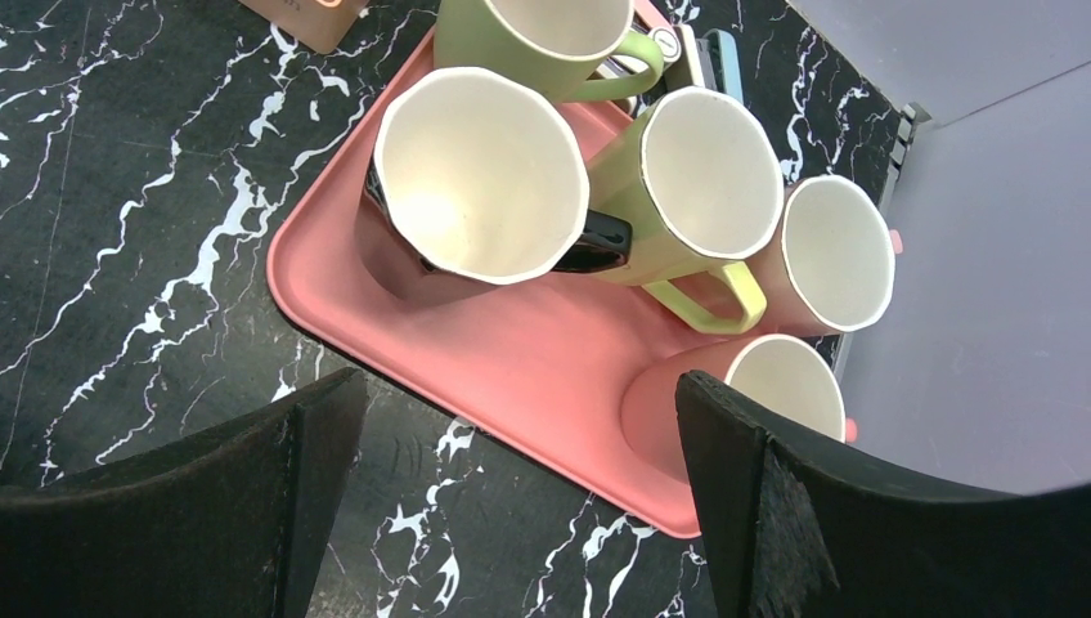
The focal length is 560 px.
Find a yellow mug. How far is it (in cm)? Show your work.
Position in the image: (687, 179)
Endpoints: (665, 306), (702, 89)
Size in pixels = sqrt((702 - 665)**2 + (306 - 89)**2) = 220 px
True size ~ 11.7 cm
Distance = focal length * true size / size in pixels = 560 * 11.7 / 220 = 29.8 cm
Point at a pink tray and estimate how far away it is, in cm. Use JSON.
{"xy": [524, 357], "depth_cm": 32.2}
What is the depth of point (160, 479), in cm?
7.3
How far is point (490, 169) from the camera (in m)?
0.220
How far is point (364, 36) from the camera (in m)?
0.312
